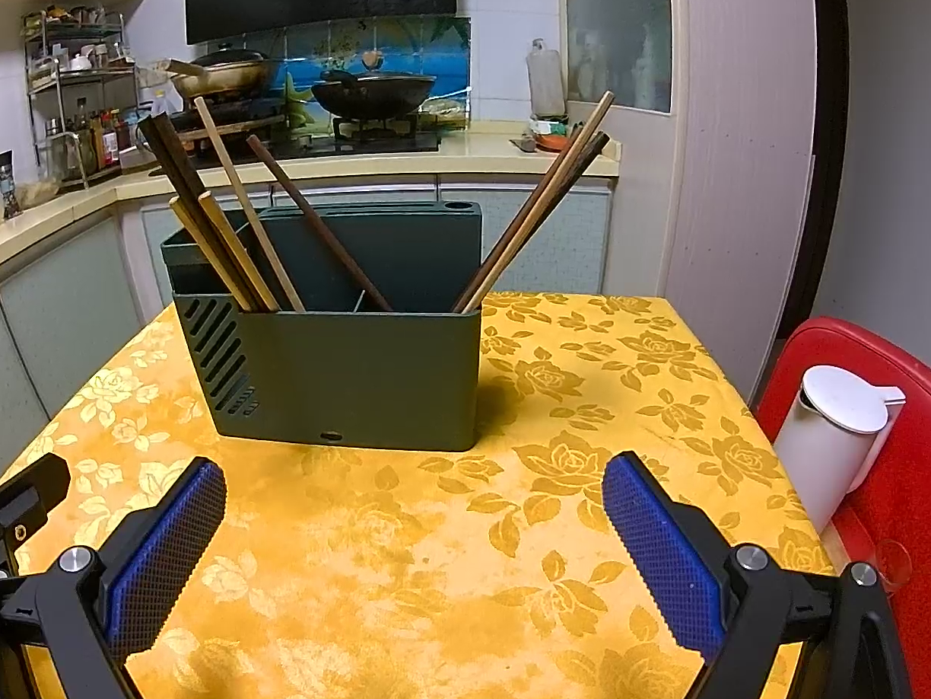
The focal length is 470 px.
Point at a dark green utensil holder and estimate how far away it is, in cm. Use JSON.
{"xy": [339, 372], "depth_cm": 31.0}
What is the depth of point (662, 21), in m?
0.59
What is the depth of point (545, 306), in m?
0.54
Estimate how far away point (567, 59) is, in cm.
123.2
